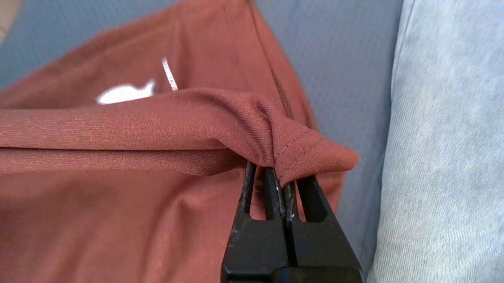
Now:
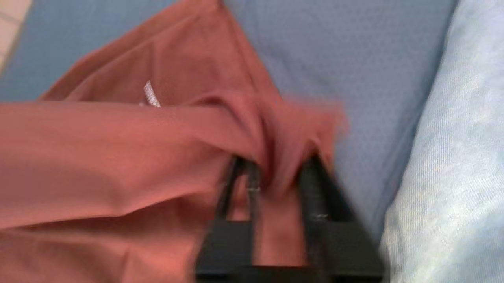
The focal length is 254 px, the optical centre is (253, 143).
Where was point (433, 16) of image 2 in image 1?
[374, 70]
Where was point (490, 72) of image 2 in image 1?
[436, 118]
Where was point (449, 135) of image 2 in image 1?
[413, 185]
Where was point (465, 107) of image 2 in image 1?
[423, 155]
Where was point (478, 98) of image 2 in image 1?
[433, 145]
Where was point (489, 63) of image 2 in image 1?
[434, 110]
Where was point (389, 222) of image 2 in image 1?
out of view
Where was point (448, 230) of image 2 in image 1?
out of view
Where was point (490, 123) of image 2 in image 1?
[449, 169]
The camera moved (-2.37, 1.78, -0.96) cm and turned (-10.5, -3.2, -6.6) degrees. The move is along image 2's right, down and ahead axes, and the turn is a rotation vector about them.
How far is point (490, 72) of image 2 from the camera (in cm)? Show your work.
In image 1: (436, 118)
Lens distortion: small
Without the rotation = (436, 118) rotated by (10.5, 3.2, 6.6) degrees = (469, 92)
Shift in x = 469 - 490 = -21 px
Pixels from centre = 469 - 253 = 216 px
Depth = (focal length * move right - pixels from centre * move ahead) / shift = (254 * (-2.37) - 216 * (-0.96)) / (-21) = (-601.98 - (-207.36)) / (-21) = -394.62 / (-21) = 18.8 cm
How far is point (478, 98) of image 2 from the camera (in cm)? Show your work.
In image 1: (433, 145)
Lens distortion: small
Without the rotation = (433, 145) rotated by (10.5, 3.2, 6.6) degrees = (458, 120)
Shift in y = 120 - 98 = 22 px
Pixels from centre = 120 - 143 = -23 px
Depth = (focal length * move down - pixels from centre * move ahead) / shift = (254 * 1.78 - (-23) * (-0.96)) / 22 = (452.12 - 22.08) / 22 = 430.04 / 22 = 19.5 cm
